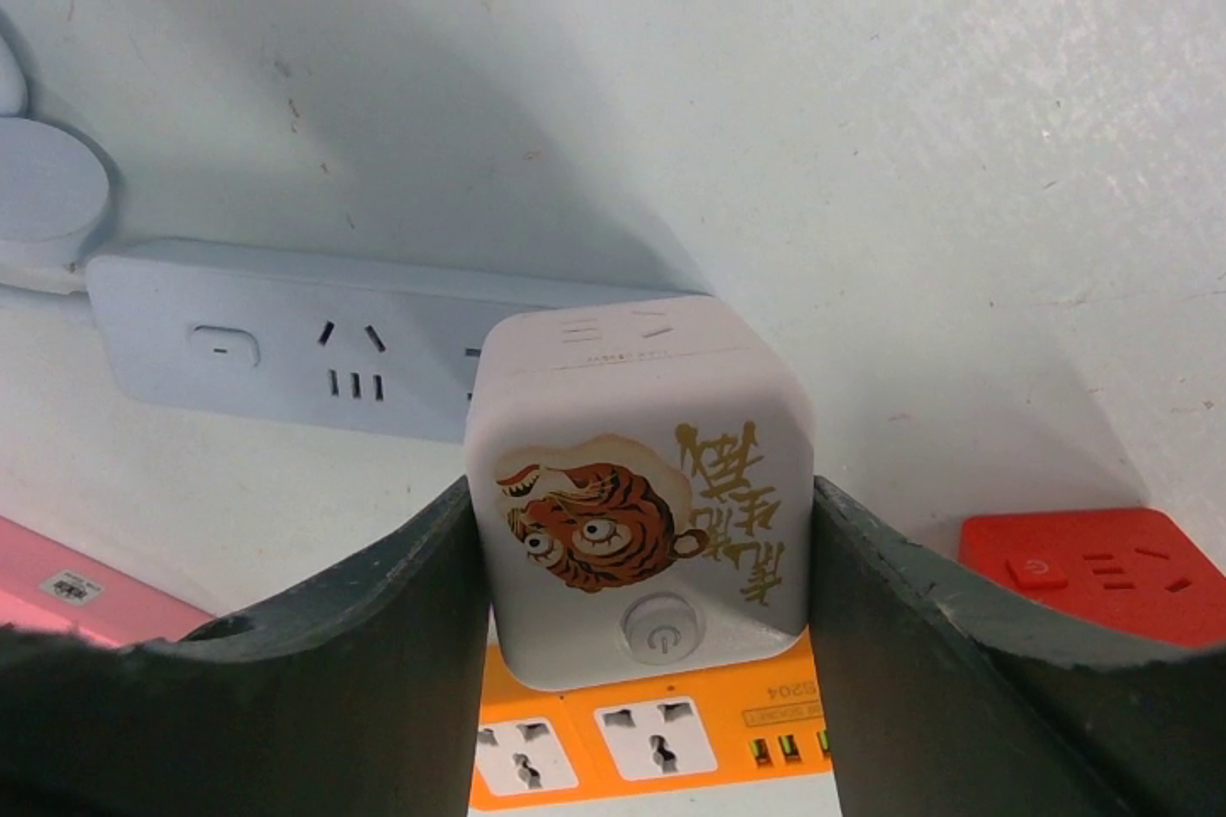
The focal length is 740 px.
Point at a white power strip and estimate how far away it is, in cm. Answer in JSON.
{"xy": [251, 332], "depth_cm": 19.6}
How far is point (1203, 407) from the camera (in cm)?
20.6
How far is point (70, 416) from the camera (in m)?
0.24
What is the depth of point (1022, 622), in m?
0.08
